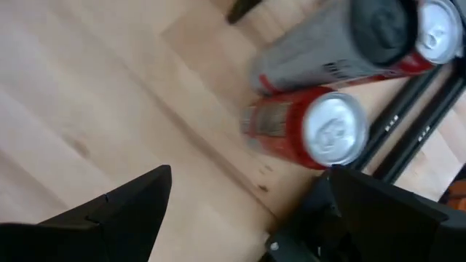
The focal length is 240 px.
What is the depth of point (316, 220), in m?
0.266
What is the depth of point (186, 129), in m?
0.259
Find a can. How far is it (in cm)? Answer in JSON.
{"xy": [304, 124], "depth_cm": 16.4}
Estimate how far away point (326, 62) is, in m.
0.155
